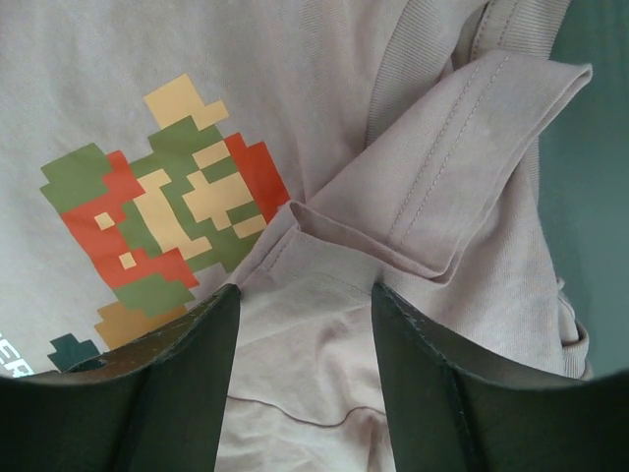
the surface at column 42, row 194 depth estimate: 16.6 centimeters
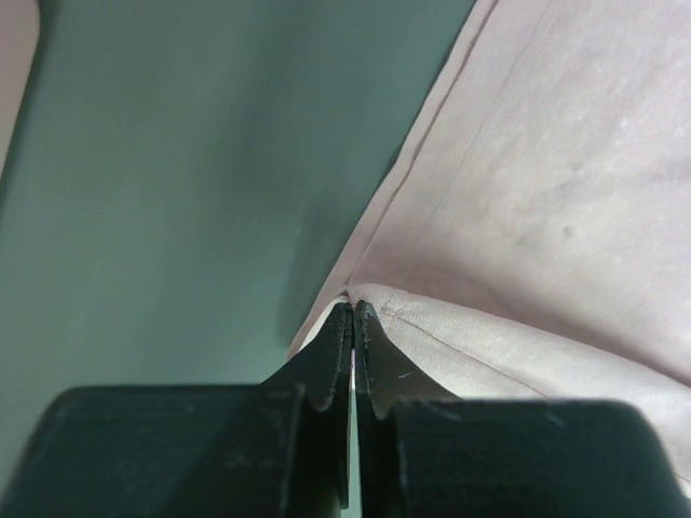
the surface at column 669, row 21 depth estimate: 17.4 centimeters
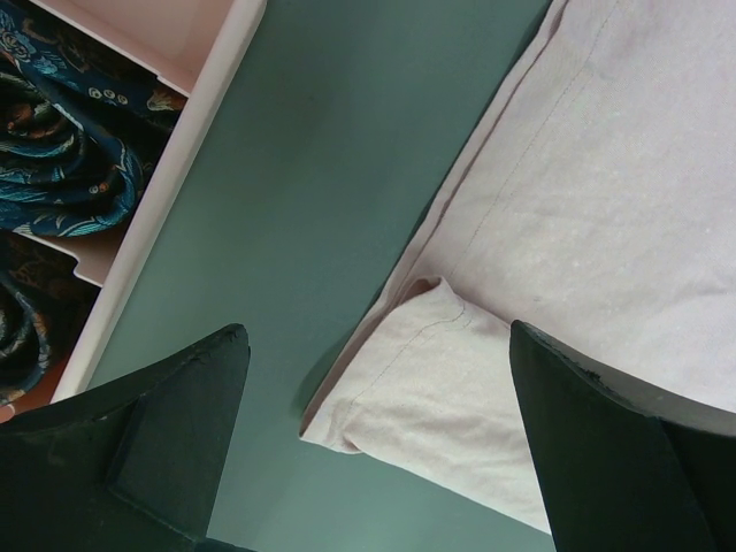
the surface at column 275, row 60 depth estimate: 18.4 centimeters
